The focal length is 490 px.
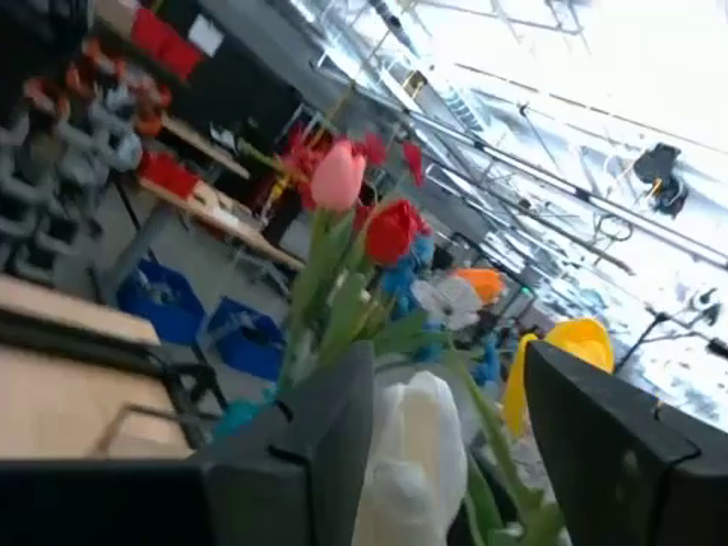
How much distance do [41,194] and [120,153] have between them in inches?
13.56

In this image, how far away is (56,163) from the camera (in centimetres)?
207.1

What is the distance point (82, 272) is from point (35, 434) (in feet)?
8.28

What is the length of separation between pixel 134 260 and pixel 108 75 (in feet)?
3.48

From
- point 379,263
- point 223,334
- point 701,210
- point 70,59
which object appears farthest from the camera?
point 701,210

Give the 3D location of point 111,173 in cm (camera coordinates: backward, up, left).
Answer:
(-220.8, 43.1, 109.1)

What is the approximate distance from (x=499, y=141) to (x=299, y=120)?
2.16 metres

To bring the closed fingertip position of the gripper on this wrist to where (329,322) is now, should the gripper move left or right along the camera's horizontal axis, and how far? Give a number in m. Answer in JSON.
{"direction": "left", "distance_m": 0.044}

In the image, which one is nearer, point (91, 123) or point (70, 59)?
point (70, 59)

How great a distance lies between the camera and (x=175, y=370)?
85.4 cm

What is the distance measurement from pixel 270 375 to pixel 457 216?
2.98 metres

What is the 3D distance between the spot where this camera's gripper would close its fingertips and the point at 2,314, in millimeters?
801

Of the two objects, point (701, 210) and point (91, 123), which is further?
point (701, 210)

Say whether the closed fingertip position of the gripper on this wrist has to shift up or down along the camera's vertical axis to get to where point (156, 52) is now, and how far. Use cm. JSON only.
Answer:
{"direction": "up", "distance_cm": 92.9}

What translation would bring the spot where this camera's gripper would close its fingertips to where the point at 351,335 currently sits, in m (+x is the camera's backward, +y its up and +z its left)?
(-0.280, -0.030, 0.028)

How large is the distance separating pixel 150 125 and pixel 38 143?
0.42 metres

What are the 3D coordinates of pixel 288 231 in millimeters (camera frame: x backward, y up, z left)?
(-2899, 241, 429)

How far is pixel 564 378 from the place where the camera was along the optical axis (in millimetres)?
82

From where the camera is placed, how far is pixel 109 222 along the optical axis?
368.4 cm

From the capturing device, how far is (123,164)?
216.0 cm

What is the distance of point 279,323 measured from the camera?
370.2 cm

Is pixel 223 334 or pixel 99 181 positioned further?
pixel 223 334

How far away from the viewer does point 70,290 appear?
259.5 centimetres

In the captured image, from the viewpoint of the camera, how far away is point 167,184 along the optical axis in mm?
2302

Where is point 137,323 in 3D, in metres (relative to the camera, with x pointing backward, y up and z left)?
(-0.948, -0.096, 0.422)

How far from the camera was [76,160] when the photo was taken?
6.806 feet

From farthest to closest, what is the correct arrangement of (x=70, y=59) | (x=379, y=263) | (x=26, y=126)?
(x=26, y=126)
(x=70, y=59)
(x=379, y=263)
